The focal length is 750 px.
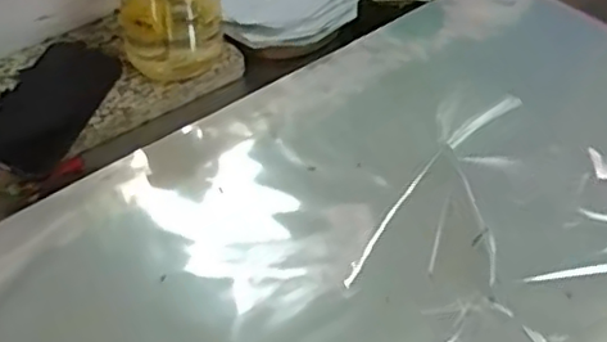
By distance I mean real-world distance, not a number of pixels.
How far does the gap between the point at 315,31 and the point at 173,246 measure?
0.25 meters

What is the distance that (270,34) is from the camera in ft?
2.28

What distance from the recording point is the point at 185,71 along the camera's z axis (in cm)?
68.5

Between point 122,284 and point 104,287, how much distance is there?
14 millimetres

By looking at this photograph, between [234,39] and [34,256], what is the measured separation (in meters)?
0.28

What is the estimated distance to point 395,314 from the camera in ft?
1.89

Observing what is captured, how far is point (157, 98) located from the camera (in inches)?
26.35

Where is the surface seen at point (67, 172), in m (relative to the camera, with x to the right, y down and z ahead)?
(-0.204, 0.002, 0.629)

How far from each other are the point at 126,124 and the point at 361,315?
26.5 centimetres

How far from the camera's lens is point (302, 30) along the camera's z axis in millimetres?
706

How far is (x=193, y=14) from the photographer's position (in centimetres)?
62.6

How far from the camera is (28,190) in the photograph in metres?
0.61

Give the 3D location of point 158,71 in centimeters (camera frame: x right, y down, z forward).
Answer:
(-13.4, -9.2, 67.9)

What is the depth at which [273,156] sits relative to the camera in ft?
2.05

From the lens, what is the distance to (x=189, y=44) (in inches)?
26.45

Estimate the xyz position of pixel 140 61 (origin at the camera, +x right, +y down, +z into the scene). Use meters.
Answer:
(-0.150, -0.101, 0.674)
